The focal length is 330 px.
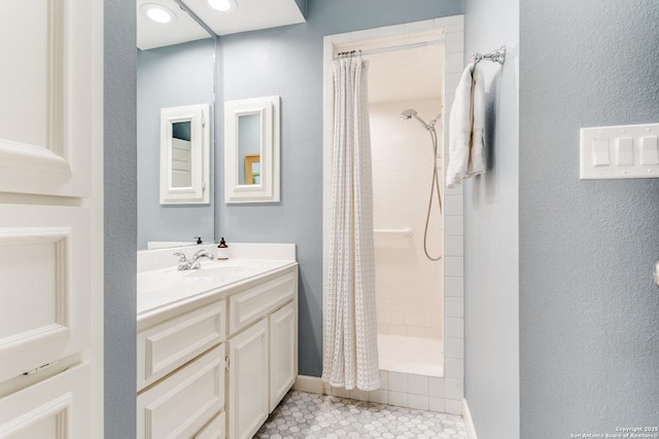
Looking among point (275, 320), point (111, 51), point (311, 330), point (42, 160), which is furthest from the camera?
point (311, 330)

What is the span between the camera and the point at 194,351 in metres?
1.14

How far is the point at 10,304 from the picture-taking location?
56 centimetres

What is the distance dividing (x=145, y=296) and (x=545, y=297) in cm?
120

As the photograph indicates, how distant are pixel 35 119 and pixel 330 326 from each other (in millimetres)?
1708

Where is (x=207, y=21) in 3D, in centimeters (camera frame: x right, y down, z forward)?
(-77, -125, 209)

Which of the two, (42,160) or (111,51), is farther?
(111,51)

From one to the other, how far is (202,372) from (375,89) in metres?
2.48

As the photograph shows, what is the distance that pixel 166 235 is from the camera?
1.82 m

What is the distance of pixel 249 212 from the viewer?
221cm

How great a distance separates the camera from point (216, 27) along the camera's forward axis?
216 centimetres

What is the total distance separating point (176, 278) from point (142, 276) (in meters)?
0.15

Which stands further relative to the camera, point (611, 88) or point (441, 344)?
point (441, 344)

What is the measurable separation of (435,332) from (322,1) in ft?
8.80

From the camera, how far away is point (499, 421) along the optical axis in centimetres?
109

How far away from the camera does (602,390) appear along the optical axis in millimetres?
851

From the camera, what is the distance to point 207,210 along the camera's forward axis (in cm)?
217

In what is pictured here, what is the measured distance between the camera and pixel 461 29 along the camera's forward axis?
1867mm

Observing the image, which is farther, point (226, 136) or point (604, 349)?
point (226, 136)

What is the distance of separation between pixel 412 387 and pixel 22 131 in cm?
204

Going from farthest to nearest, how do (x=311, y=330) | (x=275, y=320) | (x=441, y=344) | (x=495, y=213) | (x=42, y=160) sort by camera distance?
(x=441, y=344) → (x=311, y=330) → (x=275, y=320) → (x=495, y=213) → (x=42, y=160)

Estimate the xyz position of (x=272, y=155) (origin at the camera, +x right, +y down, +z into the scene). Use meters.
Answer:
(-0.37, -0.41, 2.15)

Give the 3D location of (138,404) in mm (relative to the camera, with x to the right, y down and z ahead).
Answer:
(-528, 512, 918)
